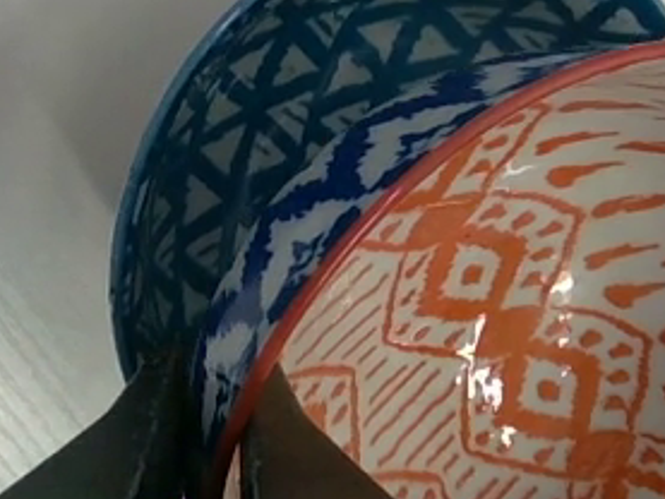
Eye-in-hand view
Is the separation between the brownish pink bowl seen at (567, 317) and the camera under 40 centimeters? Yes.
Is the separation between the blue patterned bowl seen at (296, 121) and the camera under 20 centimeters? Yes.
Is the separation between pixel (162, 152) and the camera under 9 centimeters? No.
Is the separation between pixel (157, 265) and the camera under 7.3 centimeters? No.
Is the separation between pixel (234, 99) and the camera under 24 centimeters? Yes.
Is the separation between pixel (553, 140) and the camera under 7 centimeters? No.
